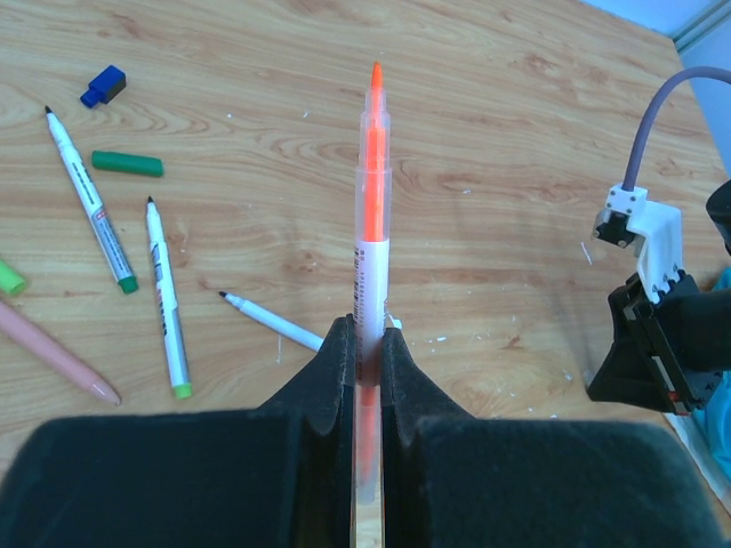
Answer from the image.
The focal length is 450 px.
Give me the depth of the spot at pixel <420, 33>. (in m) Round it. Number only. 0.48
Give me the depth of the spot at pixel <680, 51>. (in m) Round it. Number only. 0.79
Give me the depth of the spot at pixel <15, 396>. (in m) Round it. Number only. 0.24
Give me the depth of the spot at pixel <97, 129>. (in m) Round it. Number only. 0.30
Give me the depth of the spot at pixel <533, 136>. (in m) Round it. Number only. 0.50
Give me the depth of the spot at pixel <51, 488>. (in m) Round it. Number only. 0.03
